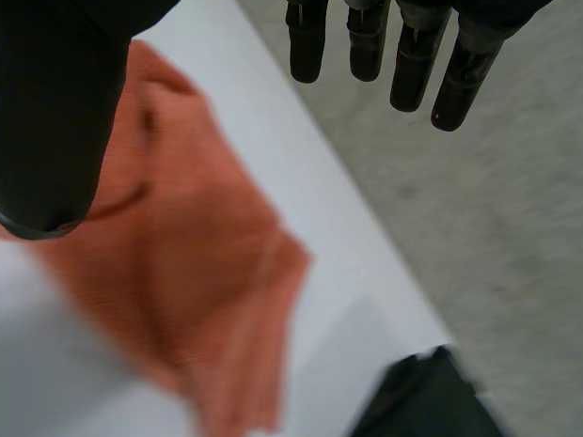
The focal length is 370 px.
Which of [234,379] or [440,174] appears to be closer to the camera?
[234,379]

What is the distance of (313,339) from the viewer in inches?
13.81

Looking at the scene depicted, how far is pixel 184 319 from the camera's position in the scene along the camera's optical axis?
0.26 metres

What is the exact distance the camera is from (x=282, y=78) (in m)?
0.68

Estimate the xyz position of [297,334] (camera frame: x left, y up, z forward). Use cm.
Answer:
(-0.6, -10.5, 33.9)

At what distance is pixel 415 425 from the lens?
275mm

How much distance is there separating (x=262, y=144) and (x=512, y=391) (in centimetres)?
53.6

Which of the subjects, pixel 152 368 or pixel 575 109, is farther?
pixel 575 109

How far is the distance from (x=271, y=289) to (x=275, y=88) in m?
0.40

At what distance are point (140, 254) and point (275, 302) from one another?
0.13m

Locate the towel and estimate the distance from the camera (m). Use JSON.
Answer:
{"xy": [211, 273], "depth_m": 0.298}

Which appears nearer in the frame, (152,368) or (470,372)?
(152,368)

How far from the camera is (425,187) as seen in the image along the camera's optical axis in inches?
23.44

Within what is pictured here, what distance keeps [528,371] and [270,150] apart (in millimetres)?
508

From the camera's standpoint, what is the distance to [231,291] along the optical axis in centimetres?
30.3

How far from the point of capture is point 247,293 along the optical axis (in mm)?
313

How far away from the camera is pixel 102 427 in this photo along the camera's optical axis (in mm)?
194

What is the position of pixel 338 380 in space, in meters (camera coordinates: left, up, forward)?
(-0.043, -0.151, 0.346)
